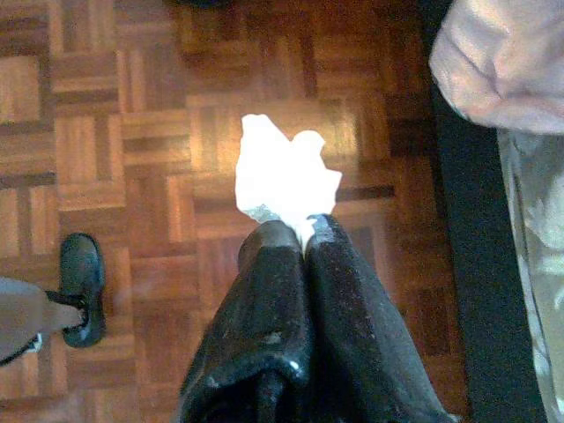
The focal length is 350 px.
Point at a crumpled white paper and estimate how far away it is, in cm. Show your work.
Position in the image: (282, 176)
Endpoints: (236, 166), (335, 199)
Span in the image = sqrt((335 - 236)**2 + (199 - 166)**2) = 104 px
Actual span ~ 3.1 cm
Distance = focal length * actual span / span in the image = 350 * 3.1 / 104 = 10.4 cm
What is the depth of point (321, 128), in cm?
67.2
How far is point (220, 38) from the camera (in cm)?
67.7
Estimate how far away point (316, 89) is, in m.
0.674
